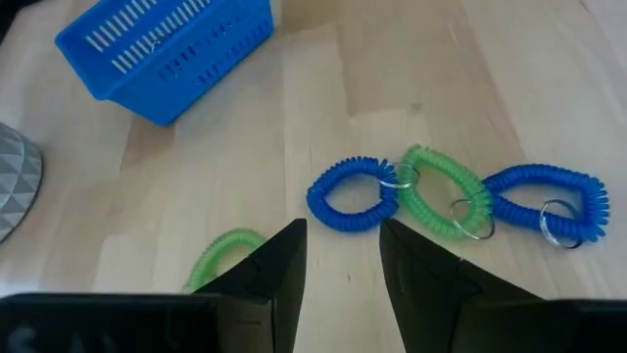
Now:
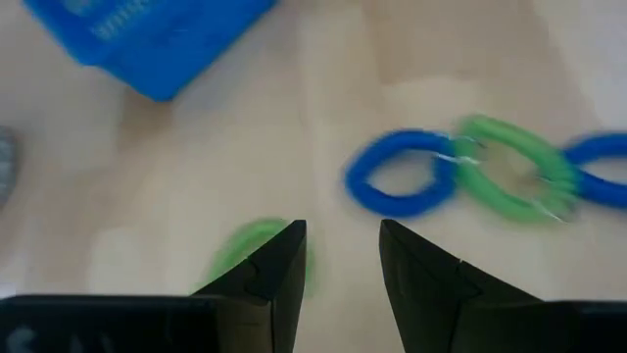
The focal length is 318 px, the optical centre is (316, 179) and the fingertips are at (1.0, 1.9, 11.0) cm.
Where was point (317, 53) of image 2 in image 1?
[296, 85]
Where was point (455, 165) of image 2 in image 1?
[395, 187]
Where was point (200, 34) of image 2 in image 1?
[198, 69]
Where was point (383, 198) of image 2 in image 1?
[337, 215]
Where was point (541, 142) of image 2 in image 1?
[466, 170]
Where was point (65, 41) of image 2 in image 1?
[85, 79]
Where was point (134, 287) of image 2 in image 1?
[132, 286]
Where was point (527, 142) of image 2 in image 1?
[455, 169]
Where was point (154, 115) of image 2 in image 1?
[158, 136]
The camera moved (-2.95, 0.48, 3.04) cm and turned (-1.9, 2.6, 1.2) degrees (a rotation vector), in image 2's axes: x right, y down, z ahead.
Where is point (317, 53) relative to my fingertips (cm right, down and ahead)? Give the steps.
In image 1: (296, 85)
Lens distortion: small
Without the rotation = (296, 85) rotated by (1.9, -2.6, -1.2) degrees = (279, 74)
Shift in x = 279 - 317 = -38 px
Pixels from centre = 279 - 316 = -37 px
Depth = (focal length · move right - pixels from centre · move ahead) / shift = (318 · (-2.95) - (-37) · 3.04) / (-38) = (-938.1 - (-112.48)) / (-38) = -825.62 / (-38) = 21.7 cm
Right of the camera = (x - centre x) · depth / focal length = (317 - 316) · 21.7 / 318 = 0.1 cm
Down from the camera = (y - centre y) · depth / focal length = (53 - 179) · 21.7 / 318 = -8.6 cm
From the fingertips = (right, down, depth) - fingertips = (0.1, -8.6, 21.7) - (1.0, 1.9, 11.0) = (-0.9, -10.5, 10.7) cm
Between the fingers? no
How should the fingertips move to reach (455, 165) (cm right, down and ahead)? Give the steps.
In image 1: (395, 187)
Lens distortion: small
Without the rotation = (395, 187) rotated by (1.9, -2.6, -1.2) degrees = (380, 175)
Shift in x = 380 - 455 = -75 px
Pixels from centre = 380 - 316 = 64 px
Depth = (focal length · move right - pixels from centre · move ahead) / shift = (318 · (-2.95) - 64 · 3.04) / (-75) = (-938.1 - 194.56) / (-75) = -1132.66 / (-75) = 15.1 cm
Right of the camera = (x - centre x) · depth / focal length = (455 - 316) · 15.1 / 318 = 6.6 cm
Down from the camera = (y - centre y) · depth / focal length = (165 - 179) · 15.1 / 318 = -0.7 cm
From the fingertips = (right, down, depth) - fingertips = (6.6, -0.7, 15.1) - (1.0, 1.9, 11.0) = (5.6, -2.6, 4.1) cm
Between the fingers? no
